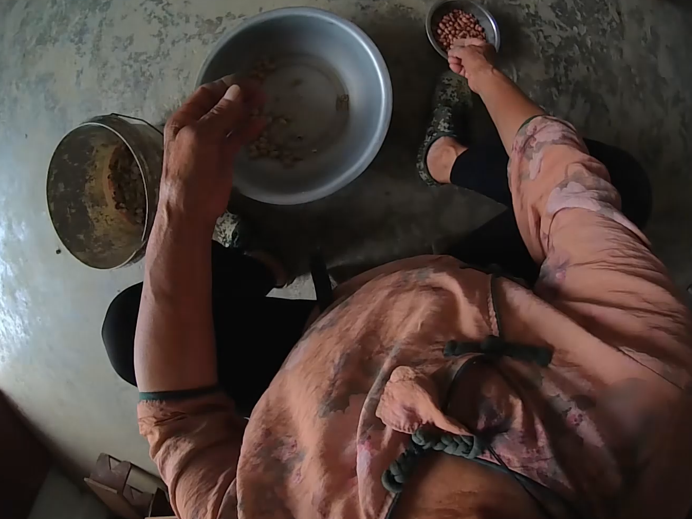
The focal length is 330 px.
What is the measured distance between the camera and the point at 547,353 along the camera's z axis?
7.11 inches

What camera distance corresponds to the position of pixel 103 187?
57.7 centimetres

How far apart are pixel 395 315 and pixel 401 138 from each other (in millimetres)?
506

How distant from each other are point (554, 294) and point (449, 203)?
20.49 inches

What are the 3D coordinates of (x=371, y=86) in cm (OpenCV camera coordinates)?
(4.4, -31.3, 52.9)

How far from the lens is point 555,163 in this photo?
270 mm

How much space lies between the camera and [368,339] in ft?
0.839

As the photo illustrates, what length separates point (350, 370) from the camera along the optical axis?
0.237 m

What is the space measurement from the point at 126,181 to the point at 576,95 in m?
1.145

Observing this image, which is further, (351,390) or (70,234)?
(70,234)

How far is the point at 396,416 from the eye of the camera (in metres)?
0.176

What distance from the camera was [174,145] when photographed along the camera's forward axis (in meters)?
0.211

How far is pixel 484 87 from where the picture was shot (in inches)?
15.11

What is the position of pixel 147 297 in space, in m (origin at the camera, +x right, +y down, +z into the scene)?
(-0.170, 0.034, 0.238)

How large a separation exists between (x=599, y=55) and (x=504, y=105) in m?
0.687

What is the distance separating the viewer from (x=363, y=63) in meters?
0.510

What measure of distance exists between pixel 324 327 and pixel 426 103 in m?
0.551

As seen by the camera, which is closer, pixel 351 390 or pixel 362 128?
pixel 351 390

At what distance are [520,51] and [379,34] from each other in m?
0.355

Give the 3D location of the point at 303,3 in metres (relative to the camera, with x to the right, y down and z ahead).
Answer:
(-0.100, -0.545, 0.530)
